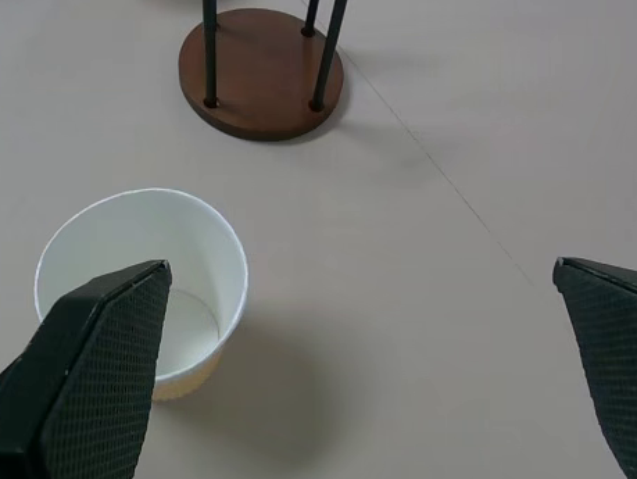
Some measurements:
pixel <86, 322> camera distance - 70 millimetres
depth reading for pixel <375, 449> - 258 millimetres
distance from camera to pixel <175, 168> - 312 millimetres
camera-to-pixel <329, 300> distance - 290 millimetres
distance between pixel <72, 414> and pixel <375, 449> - 217 millimetres
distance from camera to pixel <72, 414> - 63 millimetres
